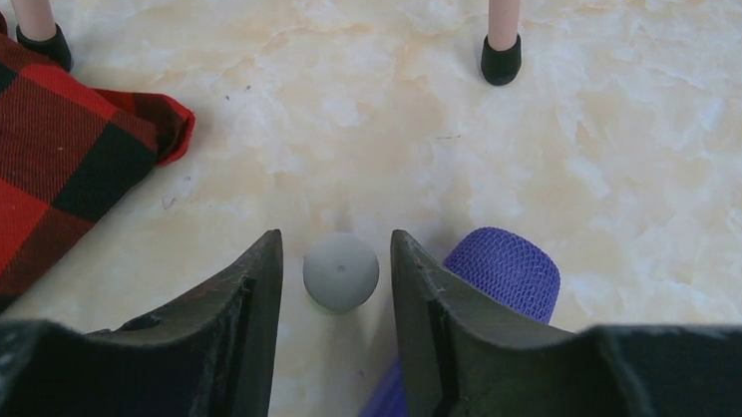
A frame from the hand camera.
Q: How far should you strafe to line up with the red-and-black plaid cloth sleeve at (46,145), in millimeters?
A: 111mm left, roughly.
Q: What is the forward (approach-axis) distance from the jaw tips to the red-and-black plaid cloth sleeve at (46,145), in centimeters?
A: It's 3.4cm.
